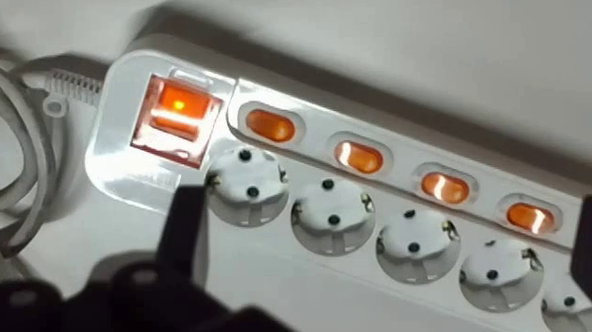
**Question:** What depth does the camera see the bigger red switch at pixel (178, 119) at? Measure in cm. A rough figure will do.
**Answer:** Close to 30 cm.

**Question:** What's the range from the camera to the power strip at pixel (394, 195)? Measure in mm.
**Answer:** 308 mm or so.

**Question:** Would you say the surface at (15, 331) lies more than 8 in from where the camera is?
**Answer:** Nope

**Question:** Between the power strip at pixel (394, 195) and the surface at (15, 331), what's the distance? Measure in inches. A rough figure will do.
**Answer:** Estimated: 9 in.

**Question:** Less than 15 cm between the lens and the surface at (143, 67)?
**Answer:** Nope

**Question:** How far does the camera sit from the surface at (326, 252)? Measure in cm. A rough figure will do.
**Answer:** Roughly 32 cm from the viewpoint.

